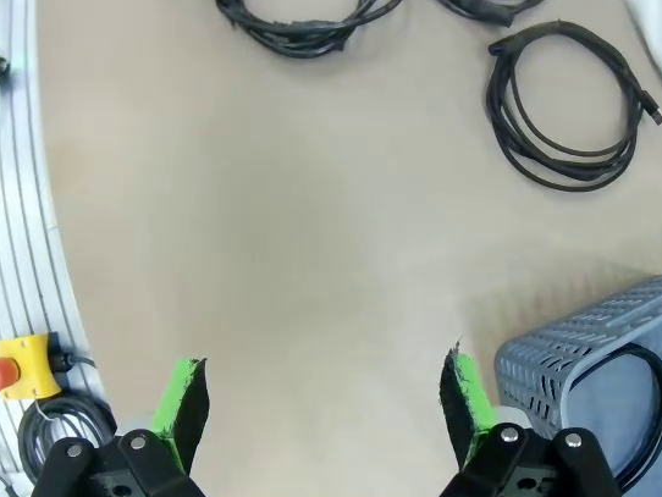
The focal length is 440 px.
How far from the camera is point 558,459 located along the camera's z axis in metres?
0.081

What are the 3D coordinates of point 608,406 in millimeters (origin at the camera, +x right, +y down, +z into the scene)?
(251, 143, 324)

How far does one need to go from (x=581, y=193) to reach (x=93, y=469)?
1.254 ft

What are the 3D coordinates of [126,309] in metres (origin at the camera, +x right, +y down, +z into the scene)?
(-0.162, 0.049, 0.321)

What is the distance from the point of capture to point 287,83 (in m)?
0.332

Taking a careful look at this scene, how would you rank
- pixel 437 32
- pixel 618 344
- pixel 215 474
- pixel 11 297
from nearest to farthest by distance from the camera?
1. pixel 618 344
2. pixel 215 474
3. pixel 437 32
4. pixel 11 297

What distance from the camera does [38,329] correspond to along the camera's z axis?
458mm

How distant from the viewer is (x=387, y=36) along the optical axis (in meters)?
0.336

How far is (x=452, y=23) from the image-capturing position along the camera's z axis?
0.338m

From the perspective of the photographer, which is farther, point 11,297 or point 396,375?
point 11,297

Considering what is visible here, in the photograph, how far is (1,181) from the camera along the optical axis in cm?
46.2

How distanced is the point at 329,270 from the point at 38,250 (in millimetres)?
384

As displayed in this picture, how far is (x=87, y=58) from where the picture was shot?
330 mm

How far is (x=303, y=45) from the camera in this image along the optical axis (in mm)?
319

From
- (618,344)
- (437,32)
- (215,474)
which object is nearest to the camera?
(618,344)

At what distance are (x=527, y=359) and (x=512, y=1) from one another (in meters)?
0.314

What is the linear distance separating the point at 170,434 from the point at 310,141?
0.268 metres

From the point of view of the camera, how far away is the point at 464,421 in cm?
10.5

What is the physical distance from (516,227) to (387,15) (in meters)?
0.207

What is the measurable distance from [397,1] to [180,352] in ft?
1.066

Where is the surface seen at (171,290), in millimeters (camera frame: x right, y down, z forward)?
(-122, 32, 323)

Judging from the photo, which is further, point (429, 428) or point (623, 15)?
point (623, 15)
